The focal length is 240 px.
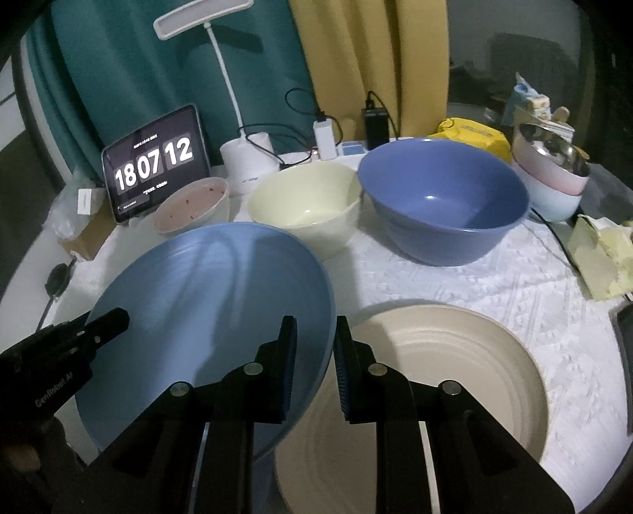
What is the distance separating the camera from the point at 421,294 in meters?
0.20

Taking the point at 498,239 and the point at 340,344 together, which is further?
the point at 498,239

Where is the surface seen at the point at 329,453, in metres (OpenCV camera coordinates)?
(0.011, 0.131, 0.124)

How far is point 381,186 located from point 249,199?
0.14 metres

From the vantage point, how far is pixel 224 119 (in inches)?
14.94

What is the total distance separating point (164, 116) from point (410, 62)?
17.71 inches

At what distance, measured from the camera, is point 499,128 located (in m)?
0.49

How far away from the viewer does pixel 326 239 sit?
215mm

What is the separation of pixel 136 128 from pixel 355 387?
24.03 inches

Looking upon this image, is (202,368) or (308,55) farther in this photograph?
(308,55)

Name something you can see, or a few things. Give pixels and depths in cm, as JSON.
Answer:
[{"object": "beige plate", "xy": [455, 349], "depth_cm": 16.1}, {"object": "light blue plate", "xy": [206, 308], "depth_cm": 18.0}, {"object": "cream bowl", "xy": [307, 202], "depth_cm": 29.1}, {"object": "dark blue bowl", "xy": [443, 198], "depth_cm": 25.4}]

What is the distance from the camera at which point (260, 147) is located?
363mm

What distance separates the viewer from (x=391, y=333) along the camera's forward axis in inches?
6.96

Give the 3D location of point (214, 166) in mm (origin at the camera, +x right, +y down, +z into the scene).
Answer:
(-210, -193, 460)

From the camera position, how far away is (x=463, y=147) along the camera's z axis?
0.21 m

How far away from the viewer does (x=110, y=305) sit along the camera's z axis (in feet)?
0.47

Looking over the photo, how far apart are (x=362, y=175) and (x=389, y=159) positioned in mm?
59

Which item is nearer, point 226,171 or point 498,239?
point 498,239
